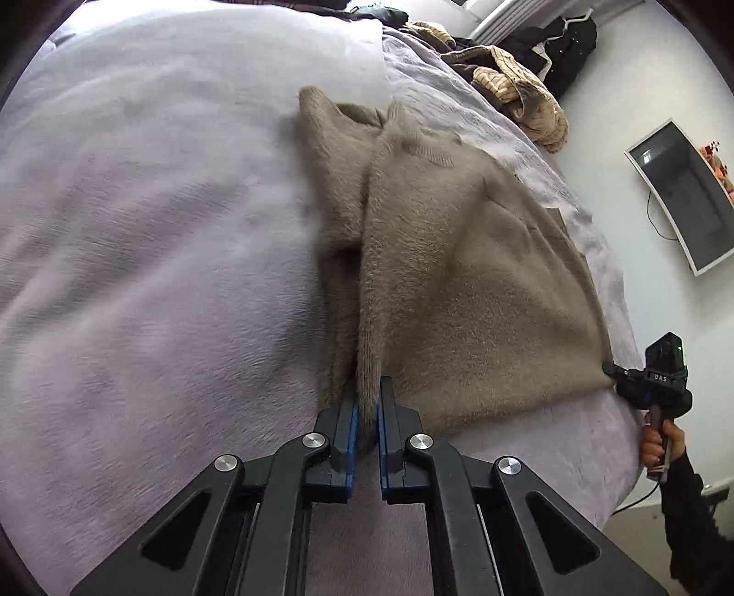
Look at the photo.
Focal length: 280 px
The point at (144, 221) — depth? Looks like 8.7cm.
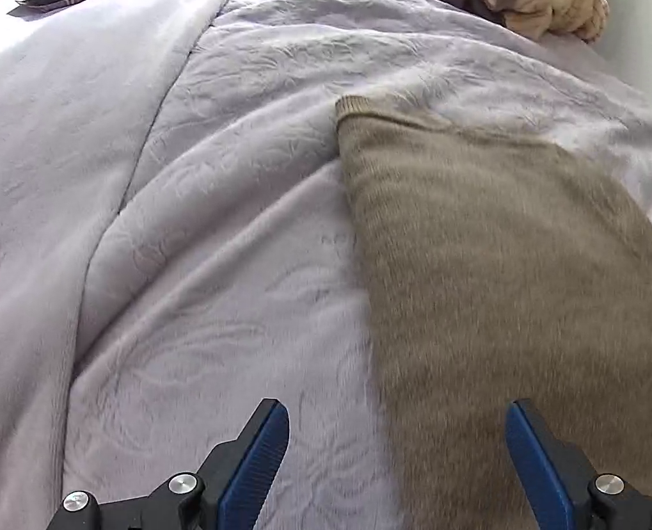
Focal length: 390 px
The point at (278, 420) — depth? Looks like 10.7cm.
